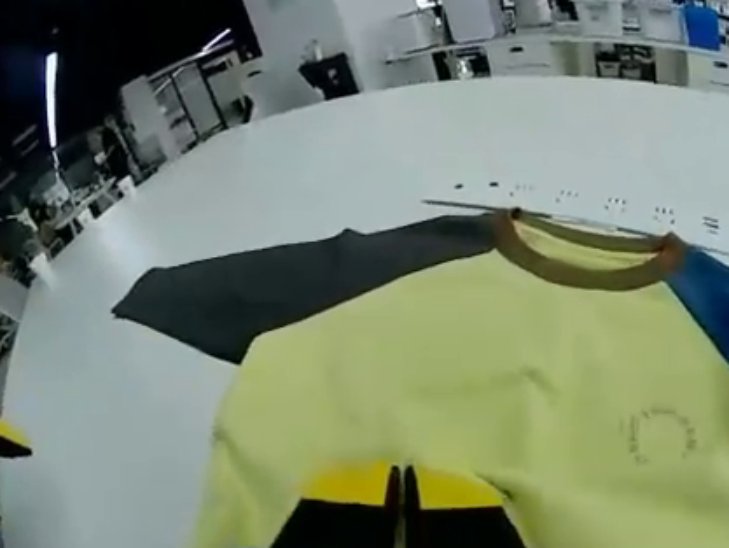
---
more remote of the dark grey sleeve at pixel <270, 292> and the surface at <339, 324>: dark grey sleeve at pixel <270, 292>
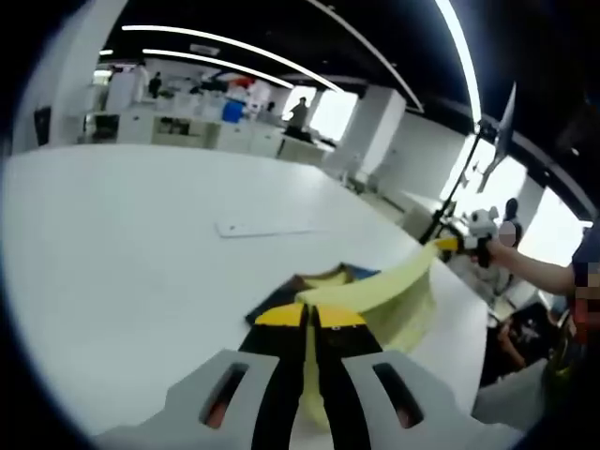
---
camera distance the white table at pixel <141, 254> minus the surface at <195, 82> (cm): -450.9
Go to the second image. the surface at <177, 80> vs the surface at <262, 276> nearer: surface at <262, 276>
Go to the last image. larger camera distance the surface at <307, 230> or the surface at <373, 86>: surface at <373, 86>
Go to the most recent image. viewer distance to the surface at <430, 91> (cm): 283.6
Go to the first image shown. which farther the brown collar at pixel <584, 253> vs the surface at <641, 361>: brown collar at pixel <584, 253>
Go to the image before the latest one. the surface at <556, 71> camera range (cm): 168.1
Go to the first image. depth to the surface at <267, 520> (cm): 13.3
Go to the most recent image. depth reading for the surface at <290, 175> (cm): 86.6
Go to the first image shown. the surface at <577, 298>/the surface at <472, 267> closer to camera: surface at <577, 298>
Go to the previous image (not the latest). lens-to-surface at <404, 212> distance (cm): 33.8
